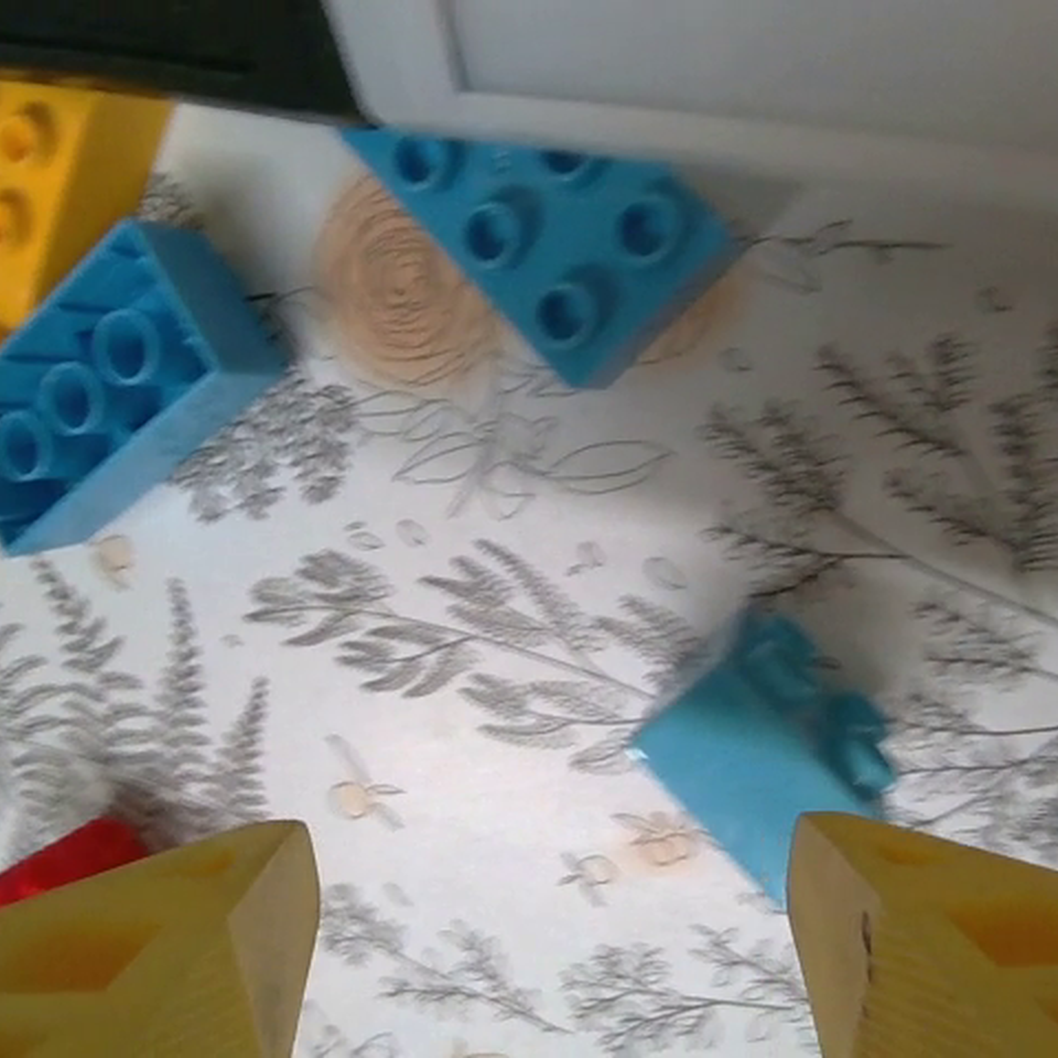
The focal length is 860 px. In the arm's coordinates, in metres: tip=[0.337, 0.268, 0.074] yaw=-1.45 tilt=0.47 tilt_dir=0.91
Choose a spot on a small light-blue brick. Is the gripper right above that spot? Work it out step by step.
Small light-blue brick: at (757, 752)
Going straight down, the gripper lands at: (666, 695)
Offset right in the picture: about 0.018 m
Offset up in the picture: about 0.003 m
Picture right, in the arm's axes = (cos(yaw), sin(yaw)) = (cos(-1.45), sin(-1.45)) = (0.121, -0.993)
Picture up, in the arm's axes = (-sin(yaw), cos(yaw)) = (0.993, 0.121)
Move = offset right * picture right + offset up * picture up = 0.018 * (0.121, -0.993) + 0.003 * (0.993, 0.121) = (0.005, -0.018) m
Target = tip + move = (0.337, 0.268) + (0.005, -0.018) = (0.342, 0.250) m
Length of the move = sqrt(0.005^2 + (-0.018)^2) = 0.019 m
Lined up (within 0.02 m)? 0.019 < 0.02, so yes
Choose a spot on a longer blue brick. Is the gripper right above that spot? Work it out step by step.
Longer blue brick: at (87, 411)
Going straight down, the gripper lands at: (666, 695)
Offset right in the picture: about -0.103 m
Offset up in the picture: about 0.051 m
Picture right, in the arm's axes = (cos(yaw), sin(yaw)) = (cos(-1.45), sin(-1.45)) = (0.121, -0.993)
Picture up, in the arm's axes = (-sin(yaw), cos(yaw)) = (0.993, 0.121)
Move = offset right * picture right + offset up * picture up = -0.103 * (0.121, -0.993) + 0.051 * (0.993, 0.121) = (0.038, 0.108) m
Target = tip + move = (0.337, 0.268) + (0.038, 0.108) = (0.375, 0.376) m
Length of the move = sqrt(0.038^2 + 0.108^2) = 0.114 m
Lined up (within 0.02 m)? 0.114 >= 0.02, so no
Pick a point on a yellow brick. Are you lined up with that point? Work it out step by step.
Yellow brick: at (18, 177)
Going straight down, the gripper lands at: (666, 695)
Offset right in the picture: about -0.114 m
Offset up in the picture: about 0.093 m
Picture right, in the arm's axes = (cos(yaw), sin(yaw)) = (cos(-1.45), sin(-1.45)) = (0.121, -0.993)
Picture up, in the arm's axes = (-sin(yaw), cos(yaw)) = (0.993, 0.121)
Move = offset right * picture right + offset up * picture up = -0.114 * (0.121, -0.993) + 0.093 * (0.993, 0.121) = (0.079, 0.124) m
Target = tip + move = (0.337, 0.268) + (0.079, 0.124) = (0.416, 0.392) m
Length of the move = sqrt(0.079^2 + 0.124^2) = 0.147 m
Lined up (within 0.02 m)? 0.147 >= 0.02, so no
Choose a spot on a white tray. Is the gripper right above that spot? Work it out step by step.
White tray: at (823, 69)
Going straight down, the gripper lands at: (666, 695)
Offset right in the picture: about 0.025 m
Offset up in the picture: about 0.086 m
Picture right, in the arm's axes = (cos(yaw), sin(yaw)) = (cos(-1.45), sin(-1.45)) = (0.121, -0.993)
Picture up, in the arm's axes = (-sin(yaw), cos(yaw)) = (0.993, 0.121)
Move = offset right * picture right + offset up * picture up = 0.025 * (0.121, -0.993) + 0.086 * (0.993, 0.121) = (0.088, -0.014) m
Target = tip + move = (0.337, 0.268) + (0.088, -0.014) = (0.425, 0.254) m
Length of the move = sqrt(0.088^2 + (-0.014)^2) = 0.089 m
Lined up (within 0.02 m)? 0.089 >= 0.02, so no
